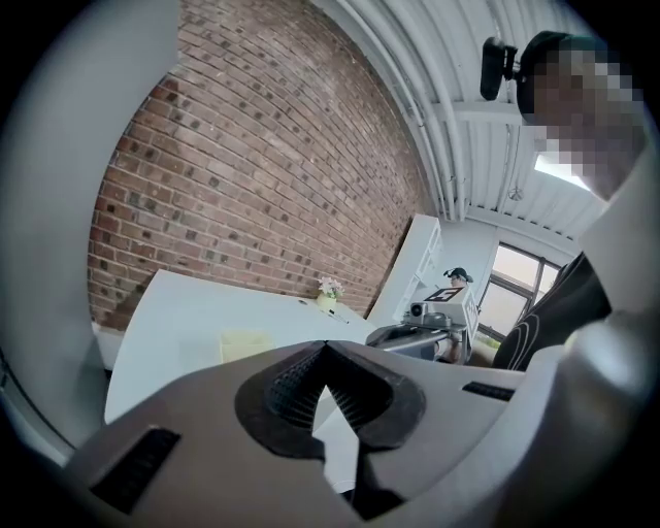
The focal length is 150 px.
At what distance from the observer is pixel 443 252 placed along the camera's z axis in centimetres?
235.2

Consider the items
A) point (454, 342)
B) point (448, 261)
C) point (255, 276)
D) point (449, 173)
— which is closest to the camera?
point (454, 342)

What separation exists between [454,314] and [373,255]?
50.08 inches

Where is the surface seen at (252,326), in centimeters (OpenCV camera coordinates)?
(-26.0, 21.7, 48.0)

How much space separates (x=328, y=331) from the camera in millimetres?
703

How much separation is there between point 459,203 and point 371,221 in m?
1.75

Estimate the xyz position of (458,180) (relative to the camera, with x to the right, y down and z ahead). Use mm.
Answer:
(1573, -995, 1423)

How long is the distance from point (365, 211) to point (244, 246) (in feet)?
2.87

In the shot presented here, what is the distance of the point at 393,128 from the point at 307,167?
3.255 ft

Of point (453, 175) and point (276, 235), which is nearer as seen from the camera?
point (276, 235)

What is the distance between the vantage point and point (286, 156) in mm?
641

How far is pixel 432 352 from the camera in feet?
0.46

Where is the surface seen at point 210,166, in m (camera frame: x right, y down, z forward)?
(-0.461, -0.381, 0.467)

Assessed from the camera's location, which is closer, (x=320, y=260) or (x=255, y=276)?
(x=255, y=276)

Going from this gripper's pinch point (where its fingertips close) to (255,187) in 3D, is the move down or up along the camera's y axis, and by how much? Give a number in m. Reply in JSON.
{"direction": "up", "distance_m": 0.391}

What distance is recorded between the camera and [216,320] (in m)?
0.41

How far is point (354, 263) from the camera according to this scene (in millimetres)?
1254

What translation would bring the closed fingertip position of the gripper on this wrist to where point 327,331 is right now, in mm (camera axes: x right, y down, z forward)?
(-12, 270, 588)

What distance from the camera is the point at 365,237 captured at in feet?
4.05

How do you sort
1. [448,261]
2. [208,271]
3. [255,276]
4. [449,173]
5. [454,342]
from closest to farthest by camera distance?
[454,342], [208,271], [255,276], [449,173], [448,261]

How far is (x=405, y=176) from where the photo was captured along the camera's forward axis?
53.54 inches

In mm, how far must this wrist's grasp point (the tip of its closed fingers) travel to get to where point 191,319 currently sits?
480

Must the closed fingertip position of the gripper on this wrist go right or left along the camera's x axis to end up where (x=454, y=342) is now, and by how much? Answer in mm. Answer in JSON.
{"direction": "right", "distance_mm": 155}

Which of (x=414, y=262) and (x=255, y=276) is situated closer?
(x=255, y=276)

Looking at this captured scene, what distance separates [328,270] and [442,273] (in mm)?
2288

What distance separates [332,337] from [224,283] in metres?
0.57

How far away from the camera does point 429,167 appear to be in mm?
1565
